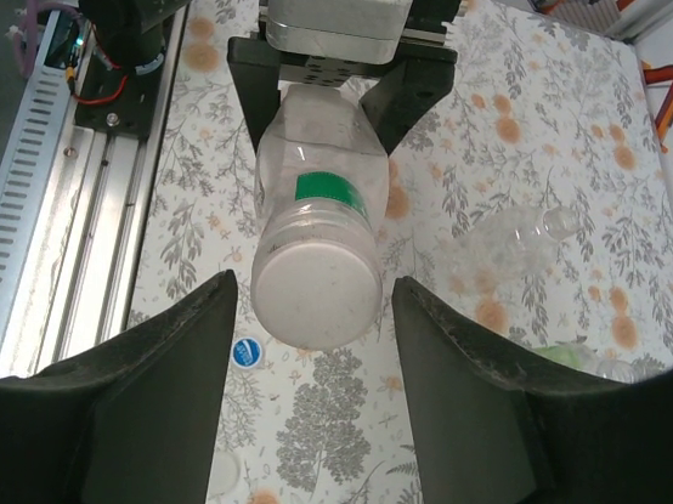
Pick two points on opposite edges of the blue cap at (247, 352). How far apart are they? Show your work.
Physical size ≈ 2.7 cm
Opposite edges: (247, 338), (247, 368)
Apparent size = 368 − 338 = 30 px
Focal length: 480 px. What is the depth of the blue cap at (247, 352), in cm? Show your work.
Depth = focal length × physical size ÷ apparent size = 480 × 2.7 ÷ 30 = 43.2 cm
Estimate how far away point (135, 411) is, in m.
0.070
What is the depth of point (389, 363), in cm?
48.2
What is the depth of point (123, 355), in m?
0.083
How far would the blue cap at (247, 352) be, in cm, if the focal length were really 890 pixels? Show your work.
Depth = focal length × physical size ÷ apparent size = 890 × 2.7 ÷ 30 = 80.1 cm
